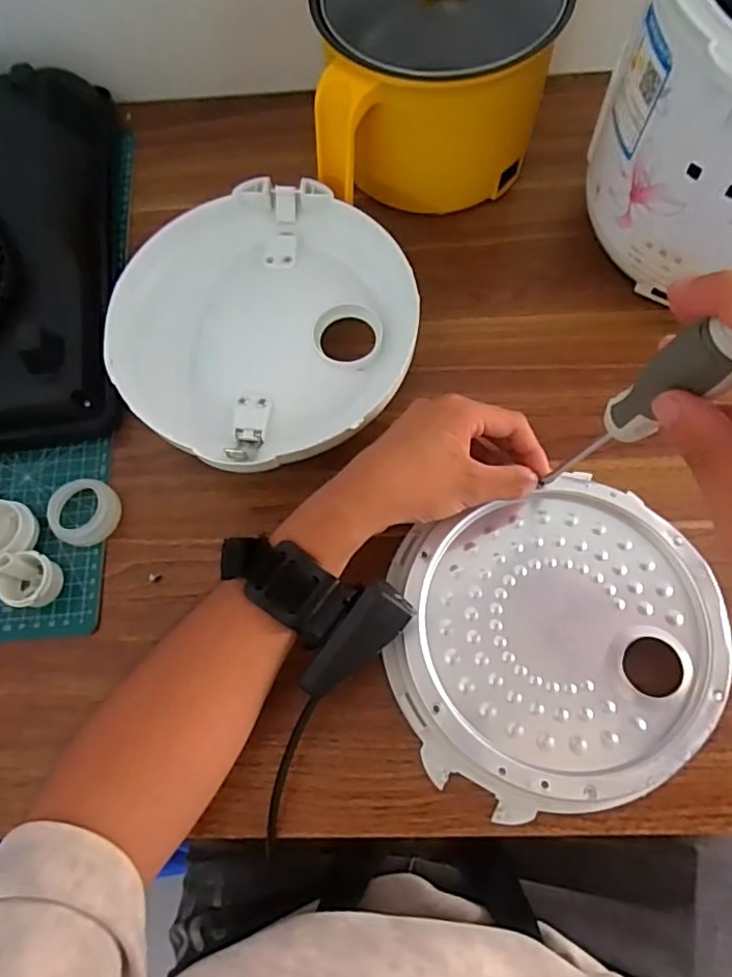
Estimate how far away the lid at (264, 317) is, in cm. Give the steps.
Edges: (104, 325), (419, 323)
Physical size: about 22.2 cm
Size in pixels = sqrt((419 - 104)^2 + (325 - 323)^2) = 315 px
Focal length: about 600 px
Depth = focal length * physical size / size in pixels = 600 * 22.2 / 315 = 42.3 cm
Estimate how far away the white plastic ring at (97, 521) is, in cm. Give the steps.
Edges: (46, 513), (122, 513)
Physical size: about 5.2 cm
Size in pixels = 122 - 46 = 76 px
Depth = focal length * physical size / size in pixels = 600 * 5.2 / 76 = 41.1 cm
